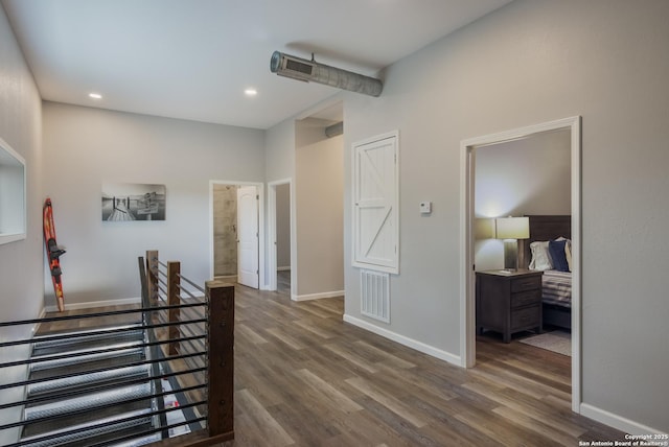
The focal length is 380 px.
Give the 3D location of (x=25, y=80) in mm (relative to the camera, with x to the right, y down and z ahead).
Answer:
(-3283, -1517, 4059)

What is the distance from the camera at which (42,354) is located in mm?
4551

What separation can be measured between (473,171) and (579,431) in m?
2.09

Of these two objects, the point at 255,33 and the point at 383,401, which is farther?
the point at 255,33

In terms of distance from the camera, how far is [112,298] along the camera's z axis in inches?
236

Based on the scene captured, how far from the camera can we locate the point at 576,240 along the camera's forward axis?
265 cm

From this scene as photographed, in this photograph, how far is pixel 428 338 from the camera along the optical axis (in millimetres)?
3832

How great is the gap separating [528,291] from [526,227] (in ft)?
2.71

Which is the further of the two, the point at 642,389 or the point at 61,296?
the point at 61,296

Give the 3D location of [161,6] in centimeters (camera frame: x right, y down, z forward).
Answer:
(-139, -174, 306)

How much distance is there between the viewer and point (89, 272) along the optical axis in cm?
583

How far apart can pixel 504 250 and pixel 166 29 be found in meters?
4.52

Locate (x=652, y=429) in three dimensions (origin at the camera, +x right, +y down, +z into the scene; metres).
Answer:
(1.90, 1.24, 2.29)

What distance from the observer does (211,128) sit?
6816 millimetres

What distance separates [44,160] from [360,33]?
194 inches

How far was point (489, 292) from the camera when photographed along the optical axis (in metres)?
4.32

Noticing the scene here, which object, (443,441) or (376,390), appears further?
(376,390)

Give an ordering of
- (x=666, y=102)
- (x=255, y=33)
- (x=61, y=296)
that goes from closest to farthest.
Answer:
(x=666, y=102)
(x=255, y=33)
(x=61, y=296)

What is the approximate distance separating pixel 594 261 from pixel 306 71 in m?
2.91

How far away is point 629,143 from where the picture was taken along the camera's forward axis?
2381 mm

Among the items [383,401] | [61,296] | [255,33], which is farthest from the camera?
[61,296]

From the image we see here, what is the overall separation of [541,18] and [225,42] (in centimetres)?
273

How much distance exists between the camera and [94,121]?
5.86m
